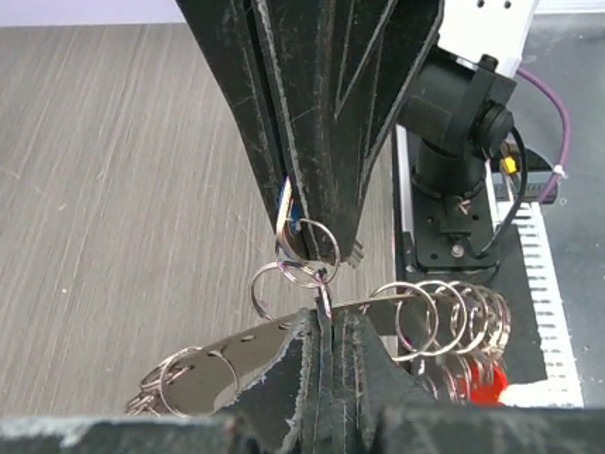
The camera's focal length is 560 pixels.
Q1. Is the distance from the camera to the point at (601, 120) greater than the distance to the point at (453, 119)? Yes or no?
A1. yes

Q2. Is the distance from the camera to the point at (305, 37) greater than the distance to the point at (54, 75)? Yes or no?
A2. no

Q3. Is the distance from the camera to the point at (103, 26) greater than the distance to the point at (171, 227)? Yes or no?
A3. yes

